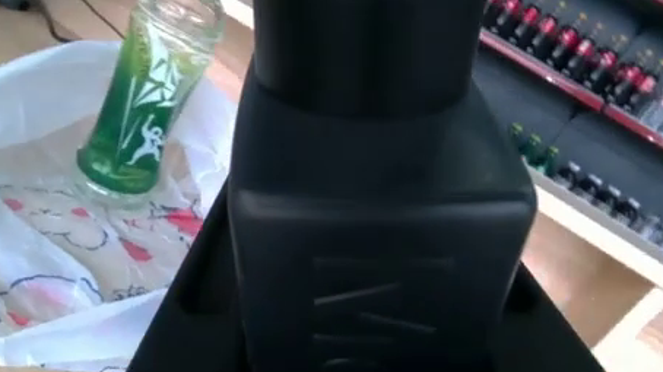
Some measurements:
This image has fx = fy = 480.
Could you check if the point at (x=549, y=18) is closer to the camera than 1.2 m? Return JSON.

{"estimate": false}

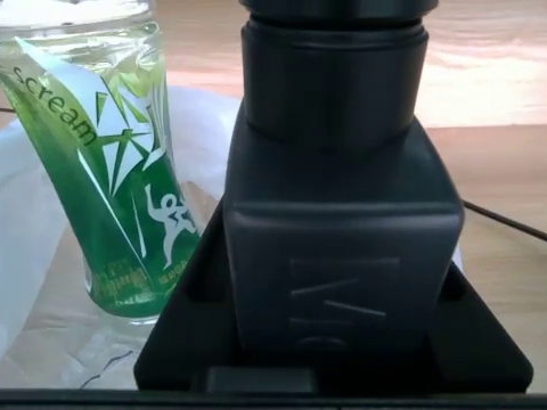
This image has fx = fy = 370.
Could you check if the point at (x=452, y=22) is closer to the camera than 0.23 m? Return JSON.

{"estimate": false}

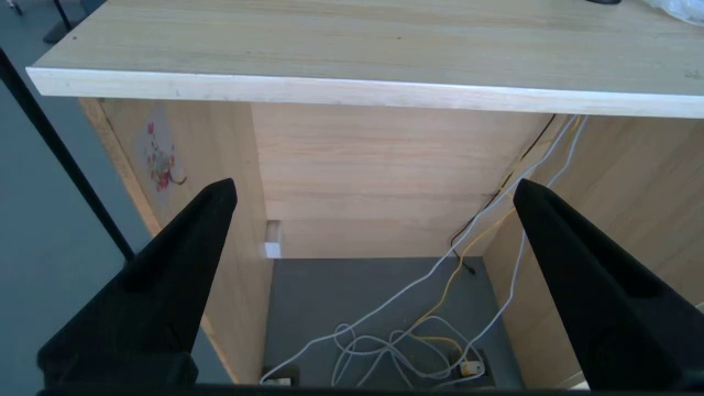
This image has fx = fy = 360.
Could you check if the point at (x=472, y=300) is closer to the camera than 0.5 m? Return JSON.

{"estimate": false}

